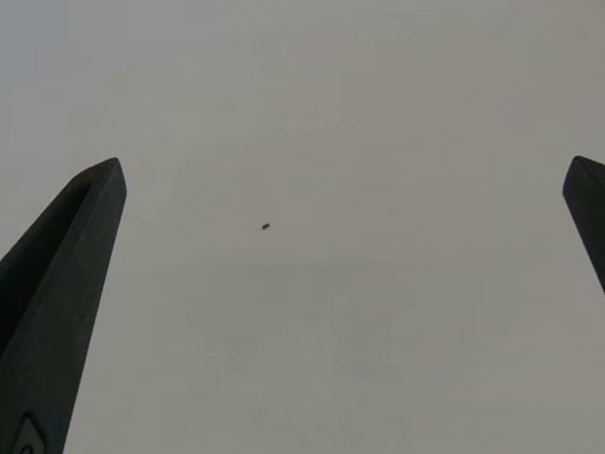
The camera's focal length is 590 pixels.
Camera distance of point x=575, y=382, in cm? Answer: 19.0 centimetres.
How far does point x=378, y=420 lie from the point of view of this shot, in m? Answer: 0.186 metres.
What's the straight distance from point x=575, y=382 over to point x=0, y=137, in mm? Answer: 302 millimetres.
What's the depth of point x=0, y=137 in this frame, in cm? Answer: 31.8 centimetres.
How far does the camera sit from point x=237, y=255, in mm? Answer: 241 millimetres.
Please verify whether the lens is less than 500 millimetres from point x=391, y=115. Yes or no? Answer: Yes.
